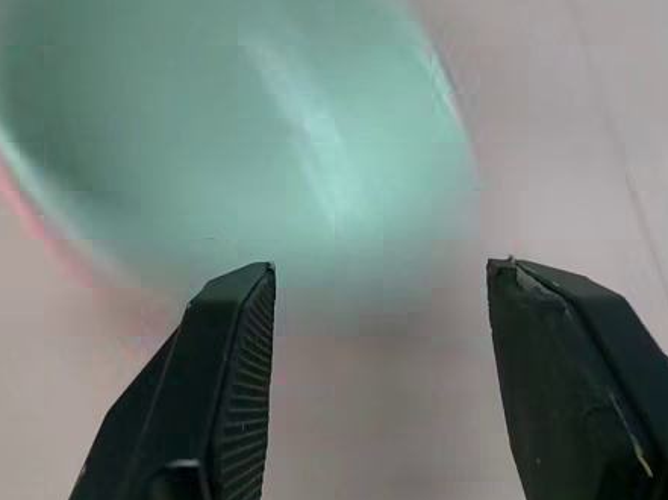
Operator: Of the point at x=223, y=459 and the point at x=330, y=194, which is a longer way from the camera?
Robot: the point at x=330, y=194
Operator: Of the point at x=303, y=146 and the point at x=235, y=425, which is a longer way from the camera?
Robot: the point at x=303, y=146
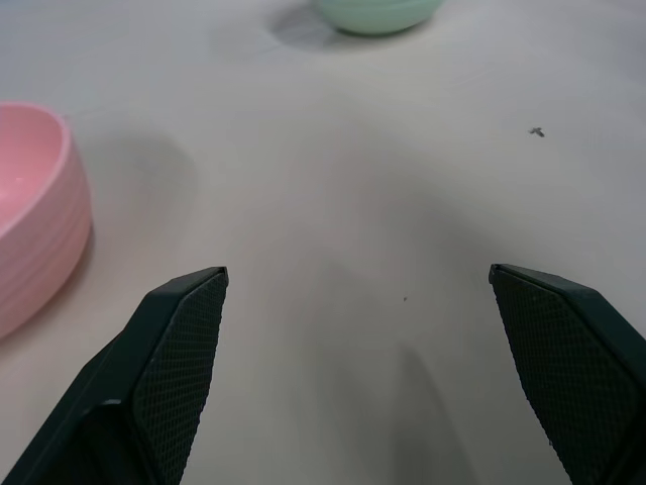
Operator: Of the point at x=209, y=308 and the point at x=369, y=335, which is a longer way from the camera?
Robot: the point at x=369, y=335
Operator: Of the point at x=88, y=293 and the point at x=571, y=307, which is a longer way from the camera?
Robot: the point at x=88, y=293
